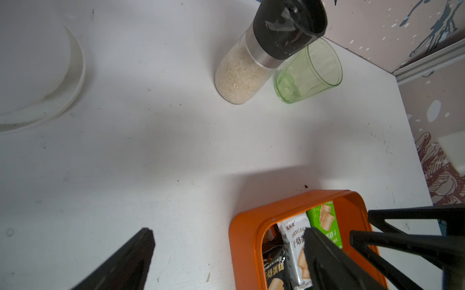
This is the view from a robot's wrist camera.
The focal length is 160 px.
**Question:** If the green packet near (322,214) were slid straight up to the top edge of the photo, would it still be in the right half?
A. yes B. no
**Answer:** A

**Question:** If you pan a magnifier downward starting at the photo's top edge, which of the translucent green cup near (312,73) or the green packet near (322,214) does it pass over first?
A. the translucent green cup B. the green packet
**Answer:** A

